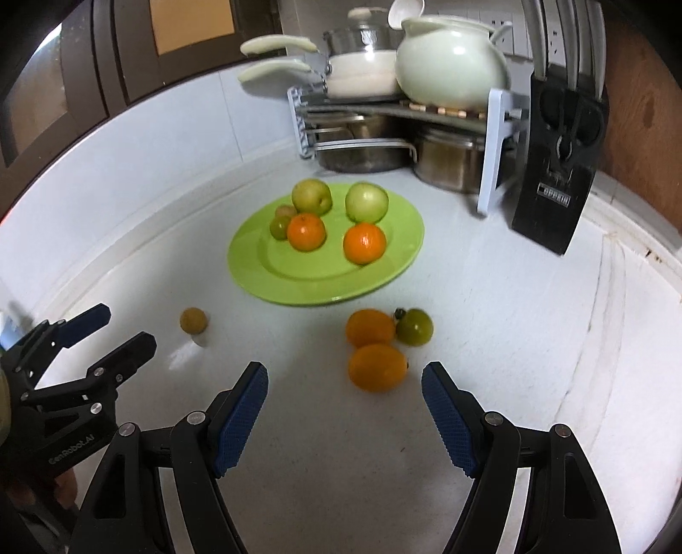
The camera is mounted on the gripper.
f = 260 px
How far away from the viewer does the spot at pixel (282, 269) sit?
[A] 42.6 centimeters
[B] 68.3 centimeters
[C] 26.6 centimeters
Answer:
[C]
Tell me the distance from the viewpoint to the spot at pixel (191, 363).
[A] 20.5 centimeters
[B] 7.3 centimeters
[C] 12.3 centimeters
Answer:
[A]
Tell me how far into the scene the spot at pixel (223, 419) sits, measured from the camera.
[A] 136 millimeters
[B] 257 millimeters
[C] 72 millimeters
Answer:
[C]
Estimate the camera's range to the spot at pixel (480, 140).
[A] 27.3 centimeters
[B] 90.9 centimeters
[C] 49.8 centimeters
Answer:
[A]
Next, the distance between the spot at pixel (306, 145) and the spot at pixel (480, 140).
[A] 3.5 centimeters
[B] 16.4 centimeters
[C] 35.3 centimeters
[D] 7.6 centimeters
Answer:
[C]
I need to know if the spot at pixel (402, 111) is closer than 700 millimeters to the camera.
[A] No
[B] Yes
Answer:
[B]
